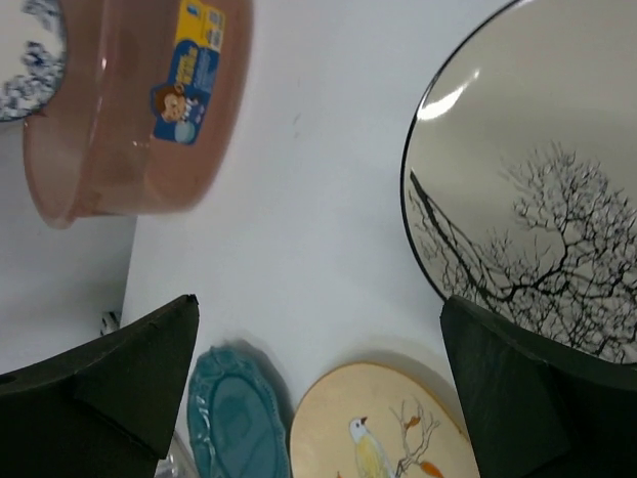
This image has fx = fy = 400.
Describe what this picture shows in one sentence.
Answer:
Two dark gripper fingers reach over a white surface holding several decorated plates, including one with a bird and one with bare tree branches, beside a pinkish plastic bin.
is the point at column 320, row 209 more distant from the lens than the point at column 556, row 79
Answer:
Yes.
Tell me how far into the scene the point at column 3, row 291 sits, measured from the camera. In inches, please. Number only.
Answer:
27.8
What's the z-distance of the point at column 390, row 383 from the camera (inches)? Number only.
Answer:
12.0
How much distance separates the camera from the translucent pink plastic bin near column 125, row 117 (inches)? Number only.
Answer:
15.1
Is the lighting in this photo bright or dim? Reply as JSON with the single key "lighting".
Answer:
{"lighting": "dim"}
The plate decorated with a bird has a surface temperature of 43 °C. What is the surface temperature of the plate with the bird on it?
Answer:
The plate with the bird has a surface temperature of 43 °C.
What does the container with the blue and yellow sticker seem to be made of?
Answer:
Translucent plastic
